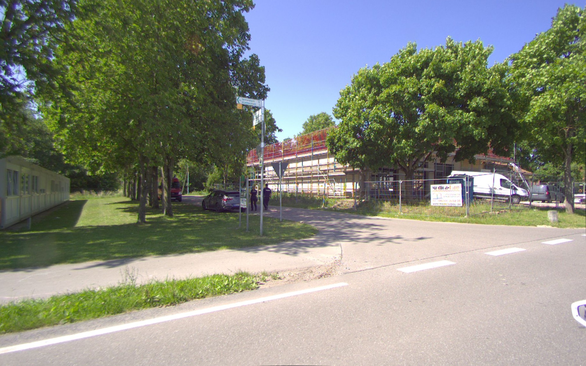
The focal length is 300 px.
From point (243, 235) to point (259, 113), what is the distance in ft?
11.9

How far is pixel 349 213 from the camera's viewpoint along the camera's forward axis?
57.3 ft

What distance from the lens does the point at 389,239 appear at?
858 cm

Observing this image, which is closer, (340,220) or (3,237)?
(3,237)

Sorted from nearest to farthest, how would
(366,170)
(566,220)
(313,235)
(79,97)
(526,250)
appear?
(526,250), (313,235), (566,220), (79,97), (366,170)

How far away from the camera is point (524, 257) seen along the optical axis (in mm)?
6495

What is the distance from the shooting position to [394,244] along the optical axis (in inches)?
300

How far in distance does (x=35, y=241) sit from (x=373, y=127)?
15315 mm

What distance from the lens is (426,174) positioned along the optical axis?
3061 centimetres

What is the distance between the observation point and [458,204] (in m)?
16.4

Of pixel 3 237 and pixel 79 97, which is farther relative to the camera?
pixel 79 97

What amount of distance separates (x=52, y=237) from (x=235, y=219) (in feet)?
21.3

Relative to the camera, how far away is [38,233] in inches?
400

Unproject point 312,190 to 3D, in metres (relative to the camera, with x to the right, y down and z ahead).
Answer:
(1.83, 0.56, 31.94)

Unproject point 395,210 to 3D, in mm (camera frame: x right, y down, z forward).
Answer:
(5621, 1356, 16873)

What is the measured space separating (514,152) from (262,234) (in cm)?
5393

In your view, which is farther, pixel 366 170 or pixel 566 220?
pixel 366 170

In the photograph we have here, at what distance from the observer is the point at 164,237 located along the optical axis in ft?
28.9

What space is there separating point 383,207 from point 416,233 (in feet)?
27.7

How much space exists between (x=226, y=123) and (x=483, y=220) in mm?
12226

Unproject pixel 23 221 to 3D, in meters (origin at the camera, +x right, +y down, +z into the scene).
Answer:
(-12.76, 1.63, 14.11)

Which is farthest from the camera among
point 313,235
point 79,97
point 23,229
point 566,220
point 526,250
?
point 79,97

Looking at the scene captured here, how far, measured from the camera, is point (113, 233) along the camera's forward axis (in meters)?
9.97
